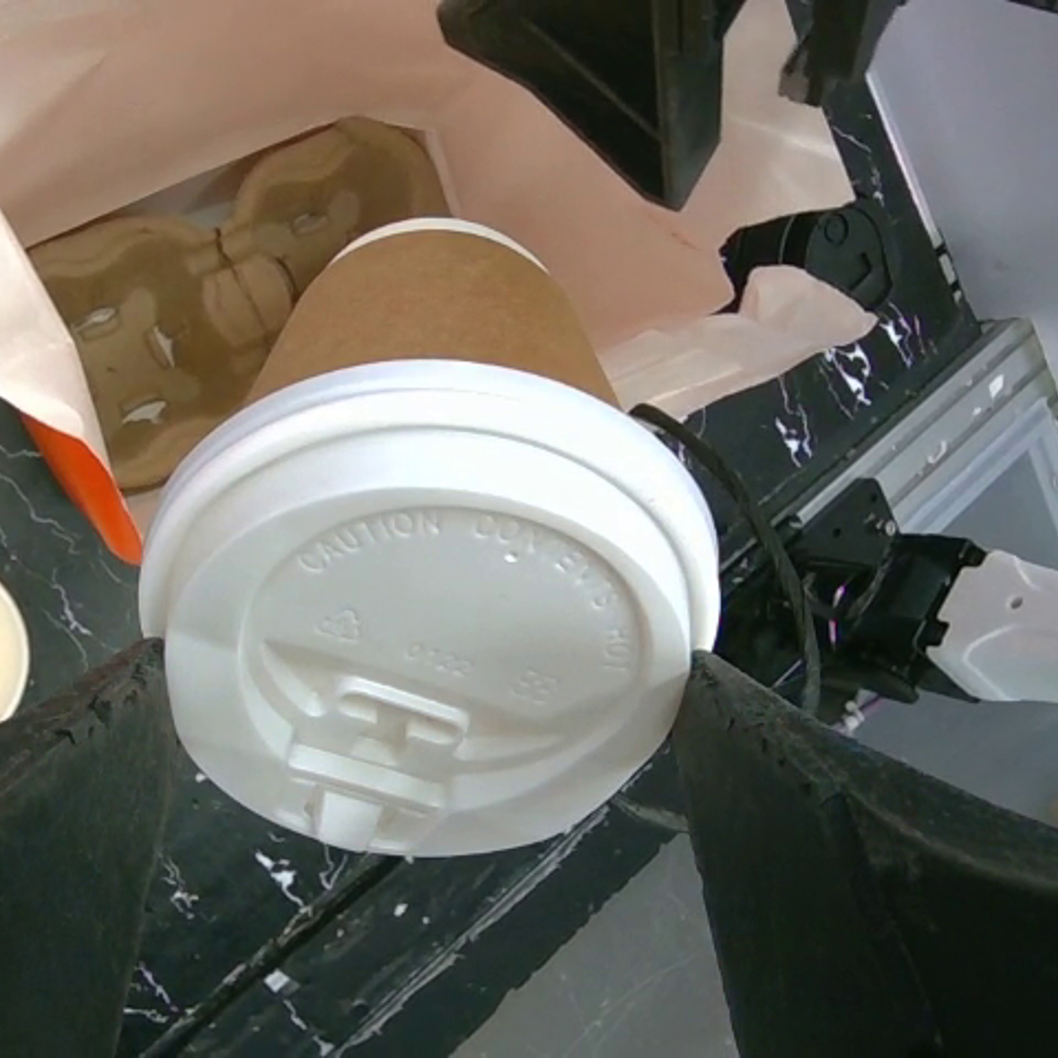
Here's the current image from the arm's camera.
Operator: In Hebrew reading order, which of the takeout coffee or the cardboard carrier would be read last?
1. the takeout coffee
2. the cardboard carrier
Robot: 2
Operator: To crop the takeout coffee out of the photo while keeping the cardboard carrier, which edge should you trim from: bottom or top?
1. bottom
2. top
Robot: 1
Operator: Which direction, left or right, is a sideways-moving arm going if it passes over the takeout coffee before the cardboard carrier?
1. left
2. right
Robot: 1
